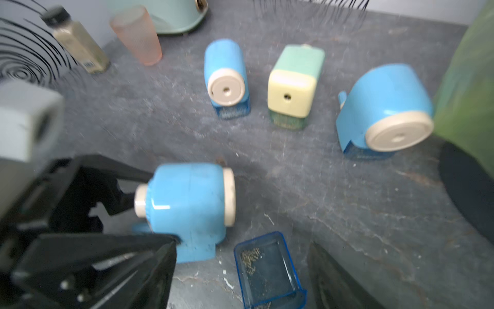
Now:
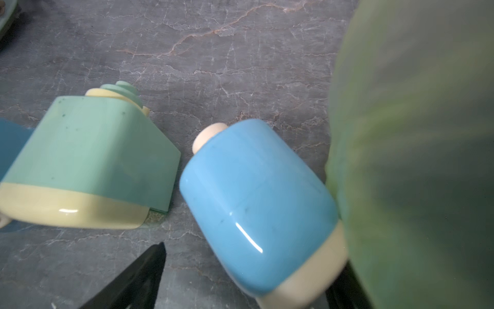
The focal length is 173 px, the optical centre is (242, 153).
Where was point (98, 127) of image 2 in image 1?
[314, 58]
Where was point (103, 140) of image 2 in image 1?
[317, 63]
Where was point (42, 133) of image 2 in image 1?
[286, 57]
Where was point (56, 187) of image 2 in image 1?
[302, 74]
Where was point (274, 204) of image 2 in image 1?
[413, 86]
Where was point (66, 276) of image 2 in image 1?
[243, 144]
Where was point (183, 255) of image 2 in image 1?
[312, 148]
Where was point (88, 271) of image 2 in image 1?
[255, 144]
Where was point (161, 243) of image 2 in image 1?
on the gripper
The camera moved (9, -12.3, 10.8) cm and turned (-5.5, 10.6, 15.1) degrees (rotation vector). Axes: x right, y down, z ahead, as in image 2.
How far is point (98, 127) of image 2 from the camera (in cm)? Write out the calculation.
Same point in image 1: (314, 58)
Lens distortion: small, but non-square pixels can throw off triangulation
Estimated depth ≈ 8.9 cm
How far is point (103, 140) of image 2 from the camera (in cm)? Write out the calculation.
Same point in image 1: (317, 63)
Lens distortion: small, but non-square pixels can throw off triangulation
Estimated depth ≈ 8.8 cm
